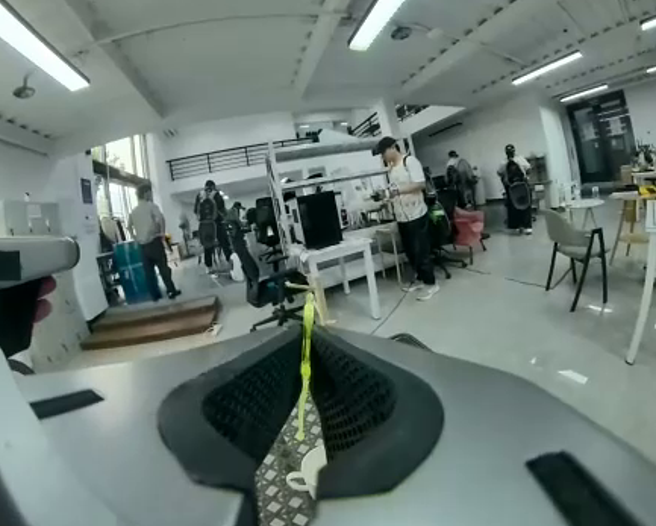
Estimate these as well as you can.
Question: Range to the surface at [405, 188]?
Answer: 81.8 inches

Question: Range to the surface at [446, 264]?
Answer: 116.2 inches

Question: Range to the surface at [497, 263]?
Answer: 101.4 inches

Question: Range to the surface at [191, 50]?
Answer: 53.0 inches

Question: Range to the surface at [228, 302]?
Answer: 120.4 inches

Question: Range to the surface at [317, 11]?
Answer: 48.3 inches

